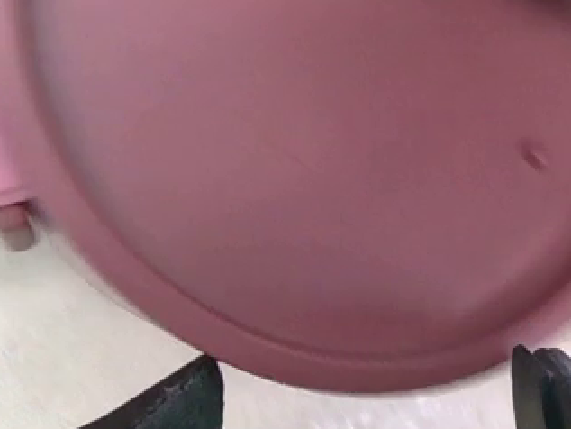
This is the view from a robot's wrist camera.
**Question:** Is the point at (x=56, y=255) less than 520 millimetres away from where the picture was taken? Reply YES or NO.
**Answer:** YES

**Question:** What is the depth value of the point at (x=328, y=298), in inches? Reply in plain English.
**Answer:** Seen from the camera, the point at (x=328, y=298) lies at a depth of 6.1 inches.

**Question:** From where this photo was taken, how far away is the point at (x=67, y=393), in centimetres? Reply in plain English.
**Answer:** The point at (x=67, y=393) appears at a camera distance of 29.5 centimetres.

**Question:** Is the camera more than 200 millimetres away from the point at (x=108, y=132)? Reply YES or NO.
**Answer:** NO

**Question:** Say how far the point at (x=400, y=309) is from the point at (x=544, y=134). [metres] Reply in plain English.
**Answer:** From the point at (x=400, y=309) to the point at (x=544, y=134) it is 0.052 metres.

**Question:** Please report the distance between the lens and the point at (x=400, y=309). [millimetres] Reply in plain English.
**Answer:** From the lens, the point at (x=400, y=309) is about 160 millimetres away.

